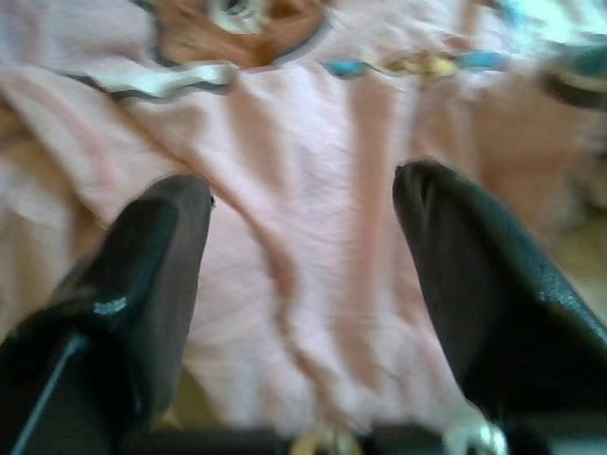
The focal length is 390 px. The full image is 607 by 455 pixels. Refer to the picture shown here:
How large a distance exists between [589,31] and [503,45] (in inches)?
3.85

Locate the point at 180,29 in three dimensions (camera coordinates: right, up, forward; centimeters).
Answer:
(-10.1, 16.4, 31.5)

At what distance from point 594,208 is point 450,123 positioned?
5.00 inches

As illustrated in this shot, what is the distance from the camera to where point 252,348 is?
0.539 feet

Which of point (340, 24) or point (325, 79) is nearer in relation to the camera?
point (325, 79)

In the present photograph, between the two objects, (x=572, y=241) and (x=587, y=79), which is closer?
(x=587, y=79)

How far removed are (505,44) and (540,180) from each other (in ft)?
0.63

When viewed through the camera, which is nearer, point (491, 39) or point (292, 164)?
point (292, 164)

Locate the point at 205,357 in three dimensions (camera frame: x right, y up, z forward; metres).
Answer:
(-0.039, -0.055, 0.154)

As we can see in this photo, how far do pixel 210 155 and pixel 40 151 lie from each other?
95 millimetres

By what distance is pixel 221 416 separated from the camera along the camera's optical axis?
155mm

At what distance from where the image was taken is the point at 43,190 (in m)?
0.20

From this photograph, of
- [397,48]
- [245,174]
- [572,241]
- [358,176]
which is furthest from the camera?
[397,48]

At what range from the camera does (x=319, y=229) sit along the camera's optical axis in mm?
199

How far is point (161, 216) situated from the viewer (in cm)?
6.9

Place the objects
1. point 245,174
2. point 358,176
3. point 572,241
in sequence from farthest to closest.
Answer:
point 572,241
point 358,176
point 245,174

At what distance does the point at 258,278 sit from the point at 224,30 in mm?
253

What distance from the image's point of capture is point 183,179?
0.09m

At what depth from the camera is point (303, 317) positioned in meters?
0.18

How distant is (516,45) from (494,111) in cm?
17.4

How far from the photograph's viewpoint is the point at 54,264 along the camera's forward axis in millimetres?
190

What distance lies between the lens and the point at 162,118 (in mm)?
214

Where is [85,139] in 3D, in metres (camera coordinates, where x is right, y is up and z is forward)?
(-0.116, 0.046, 0.203)
